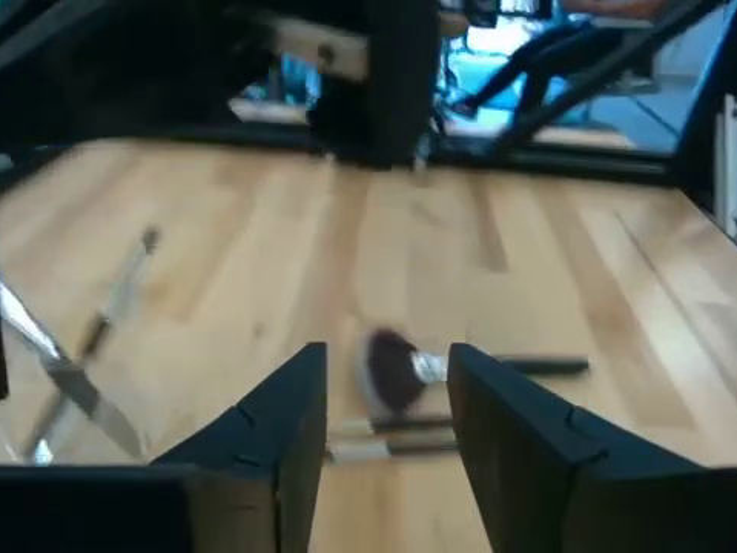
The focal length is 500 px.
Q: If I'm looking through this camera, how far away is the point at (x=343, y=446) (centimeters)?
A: approximately 28.0 centimeters
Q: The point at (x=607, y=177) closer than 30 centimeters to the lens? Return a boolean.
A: false
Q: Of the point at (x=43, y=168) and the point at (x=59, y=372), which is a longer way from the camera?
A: the point at (x=43, y=168)
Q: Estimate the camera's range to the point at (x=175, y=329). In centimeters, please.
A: approximately 34.9 centimeters
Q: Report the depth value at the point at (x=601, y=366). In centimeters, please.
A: approximately 34.9 centimeters
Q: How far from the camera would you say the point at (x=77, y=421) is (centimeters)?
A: approximately 27.9 centimeters
